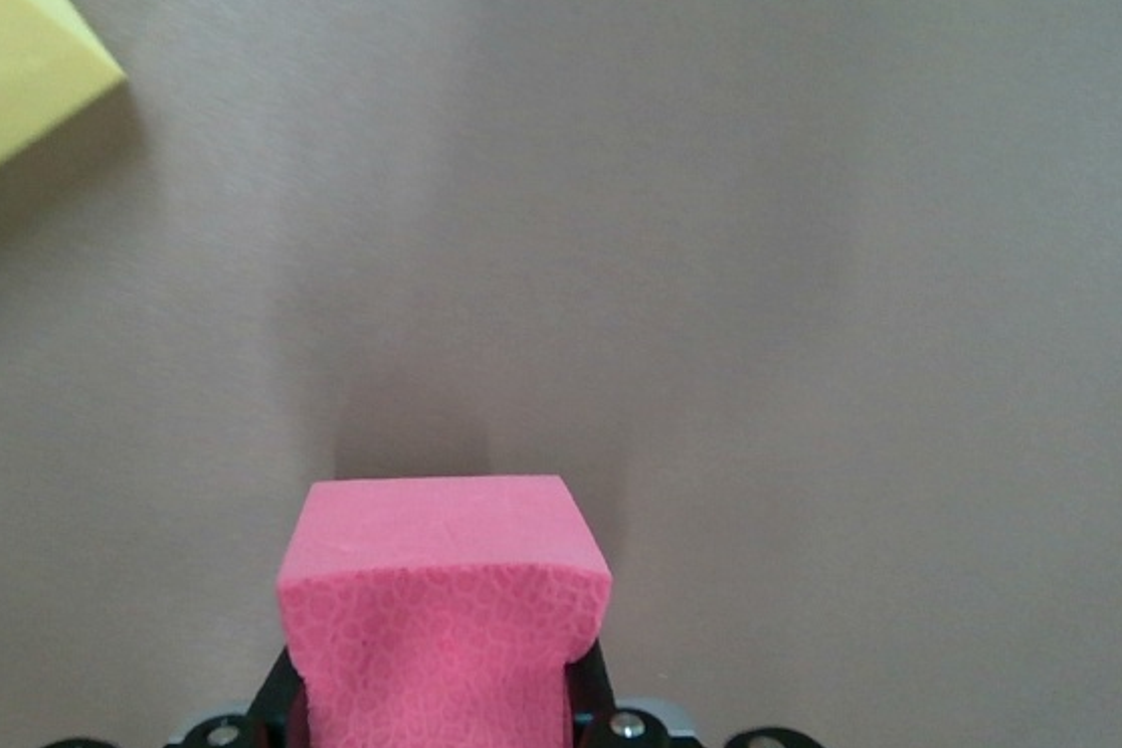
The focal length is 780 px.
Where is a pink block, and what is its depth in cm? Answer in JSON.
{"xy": [439, 598], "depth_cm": 13.2}
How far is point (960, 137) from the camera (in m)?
0.208
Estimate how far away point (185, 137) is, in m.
0.187
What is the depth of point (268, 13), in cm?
18.6
